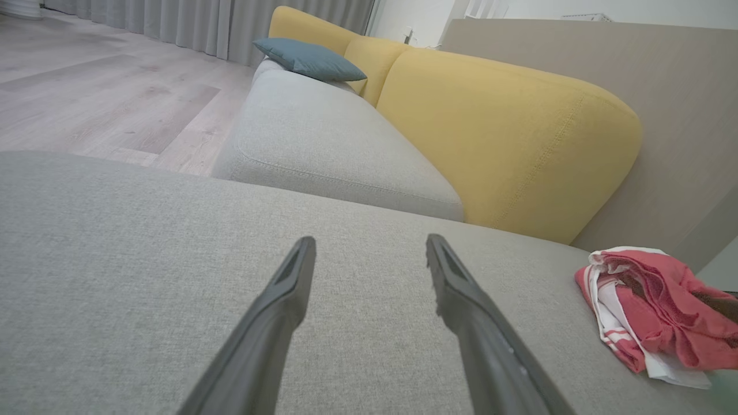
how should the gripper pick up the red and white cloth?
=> pinch a fold and lift gently
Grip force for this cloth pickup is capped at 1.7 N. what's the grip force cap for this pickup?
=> The grip force cap is 1.7 N.
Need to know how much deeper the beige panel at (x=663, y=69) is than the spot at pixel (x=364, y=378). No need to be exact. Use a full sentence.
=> The camera's distance to the beige panel at (x=663, y=69) is greater than its distance to the spot at pixel (x=364, y=378) by 468 mm.
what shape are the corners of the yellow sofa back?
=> The corners are rounded.
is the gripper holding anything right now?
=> no, it's empty
